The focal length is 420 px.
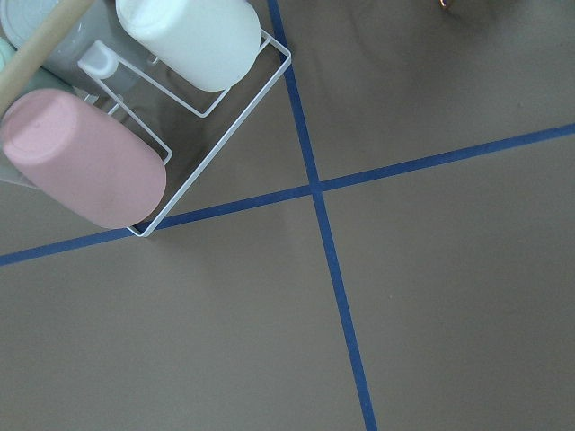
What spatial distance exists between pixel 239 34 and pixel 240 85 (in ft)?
0.38

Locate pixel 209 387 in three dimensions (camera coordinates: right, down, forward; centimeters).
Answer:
(-7.3, 15.8, 39.0)

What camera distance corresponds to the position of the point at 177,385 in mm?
392

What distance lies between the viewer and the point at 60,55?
10.43 inches

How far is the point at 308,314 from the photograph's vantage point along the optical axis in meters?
0.39

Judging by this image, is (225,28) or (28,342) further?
(28,342)

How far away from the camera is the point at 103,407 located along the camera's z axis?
0.39m

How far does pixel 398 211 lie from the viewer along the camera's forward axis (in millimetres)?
391

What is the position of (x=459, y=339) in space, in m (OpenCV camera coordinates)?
(0.156, 0.111, 0.381)

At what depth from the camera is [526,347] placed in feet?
1.24

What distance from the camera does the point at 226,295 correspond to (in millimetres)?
395

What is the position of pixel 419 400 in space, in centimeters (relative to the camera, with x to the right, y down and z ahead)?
(11.9, 16.6, 37.9)

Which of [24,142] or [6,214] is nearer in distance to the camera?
[24,142]

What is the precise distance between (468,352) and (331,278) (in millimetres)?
141

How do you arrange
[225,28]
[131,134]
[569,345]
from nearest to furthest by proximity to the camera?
[225,28] < [131,134] < [569,345]

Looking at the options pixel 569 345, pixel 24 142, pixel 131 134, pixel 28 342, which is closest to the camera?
pixel 24 142

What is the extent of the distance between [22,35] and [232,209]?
8.24 inches

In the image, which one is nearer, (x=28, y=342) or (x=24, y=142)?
(x=24, y=142)

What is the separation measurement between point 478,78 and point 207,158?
0.27 m

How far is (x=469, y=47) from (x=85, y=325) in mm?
453

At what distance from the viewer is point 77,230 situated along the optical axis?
0.41 m

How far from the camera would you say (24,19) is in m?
0.26

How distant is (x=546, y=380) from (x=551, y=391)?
10 mm
